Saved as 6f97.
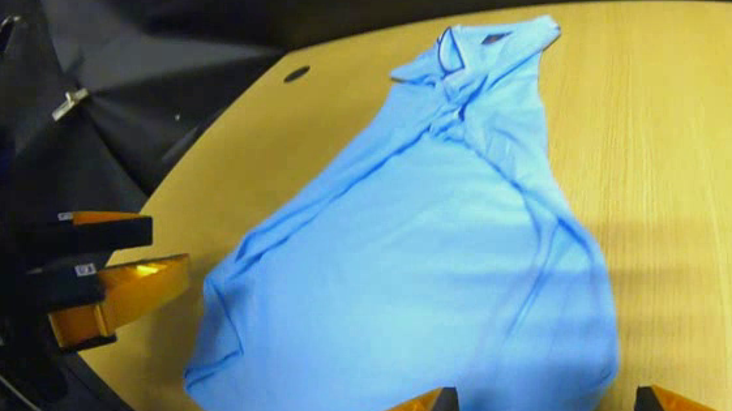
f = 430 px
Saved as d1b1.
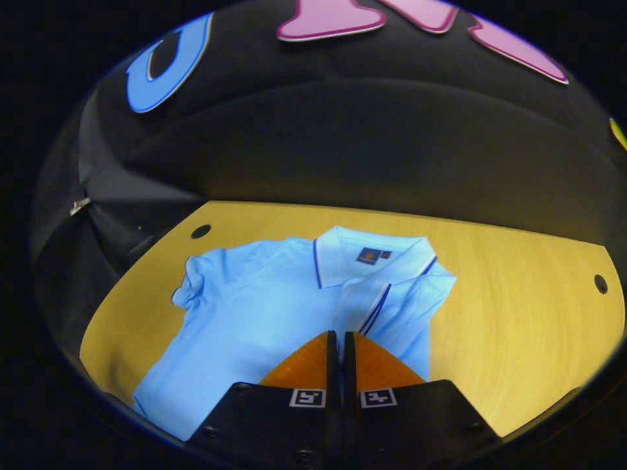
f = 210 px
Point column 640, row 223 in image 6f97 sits 22.9 cm from the camera.
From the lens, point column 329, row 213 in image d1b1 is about 38.7 cm away.
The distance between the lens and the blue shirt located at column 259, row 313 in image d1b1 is 22.8 cm.
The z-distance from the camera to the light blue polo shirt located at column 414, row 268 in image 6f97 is 29.3 cm.
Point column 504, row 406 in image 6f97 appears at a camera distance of 19.3 cm.
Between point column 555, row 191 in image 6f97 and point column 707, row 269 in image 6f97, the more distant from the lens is point column 555, row 191 in image 6f97.
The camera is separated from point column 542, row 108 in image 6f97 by 36.4 cm.
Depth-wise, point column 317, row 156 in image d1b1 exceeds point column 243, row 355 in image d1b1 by 12.1 cm.
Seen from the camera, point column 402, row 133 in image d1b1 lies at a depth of 21.9 cm.
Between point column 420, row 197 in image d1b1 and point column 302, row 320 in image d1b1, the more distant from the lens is point column 420, row 197 in image d1b1.
